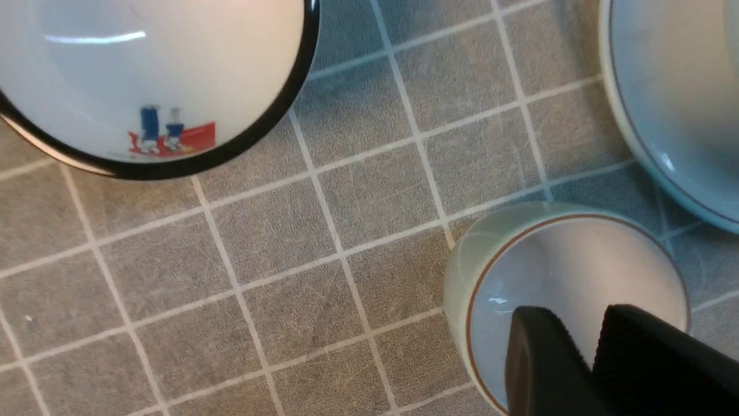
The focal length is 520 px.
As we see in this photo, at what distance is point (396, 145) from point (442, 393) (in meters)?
0.12

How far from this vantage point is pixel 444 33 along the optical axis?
22.4 cm

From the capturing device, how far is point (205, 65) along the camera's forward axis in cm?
19.5

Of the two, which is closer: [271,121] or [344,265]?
[271,121]

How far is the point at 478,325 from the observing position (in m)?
0.24

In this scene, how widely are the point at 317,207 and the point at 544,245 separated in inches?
4.11

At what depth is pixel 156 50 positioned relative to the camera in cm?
19.4

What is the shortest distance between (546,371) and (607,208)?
0.17 metres

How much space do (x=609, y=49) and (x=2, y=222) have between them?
0.26 meters

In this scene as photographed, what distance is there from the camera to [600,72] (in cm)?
23.1

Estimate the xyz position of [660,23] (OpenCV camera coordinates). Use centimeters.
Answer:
(12.2, -8.1, 22.1)

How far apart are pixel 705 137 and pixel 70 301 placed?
28.3 cm

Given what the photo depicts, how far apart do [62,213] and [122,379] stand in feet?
0.25

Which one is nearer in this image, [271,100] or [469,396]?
[271,100]

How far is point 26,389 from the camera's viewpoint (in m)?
0.23

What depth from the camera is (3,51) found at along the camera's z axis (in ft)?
0.55

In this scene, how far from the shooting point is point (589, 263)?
241 mm

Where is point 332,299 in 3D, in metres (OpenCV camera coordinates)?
(-0.018, 0.038, 0.234)

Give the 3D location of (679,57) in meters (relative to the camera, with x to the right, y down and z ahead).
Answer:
(0.132, -0.067, 0.225)

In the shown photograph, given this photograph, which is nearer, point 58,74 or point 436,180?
point 58,74

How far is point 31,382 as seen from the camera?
0.23 m
